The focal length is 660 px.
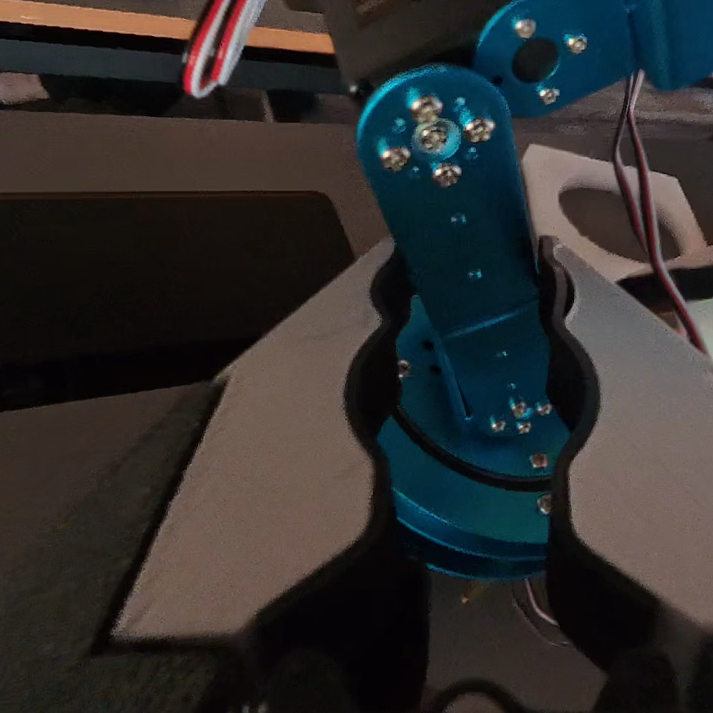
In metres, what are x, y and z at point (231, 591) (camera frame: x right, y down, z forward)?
(-0.011, 0.023, 0.072)

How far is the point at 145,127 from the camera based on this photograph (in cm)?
37.4

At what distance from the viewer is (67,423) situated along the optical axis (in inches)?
10.37

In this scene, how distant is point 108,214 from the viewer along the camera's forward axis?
1.076 feet

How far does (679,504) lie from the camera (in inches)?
2.80

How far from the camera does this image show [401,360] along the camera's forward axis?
0.647ft

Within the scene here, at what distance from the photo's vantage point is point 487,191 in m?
0.109

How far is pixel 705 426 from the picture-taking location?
8.0 cm

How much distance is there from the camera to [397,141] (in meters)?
0.099

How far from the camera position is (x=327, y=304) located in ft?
0.369
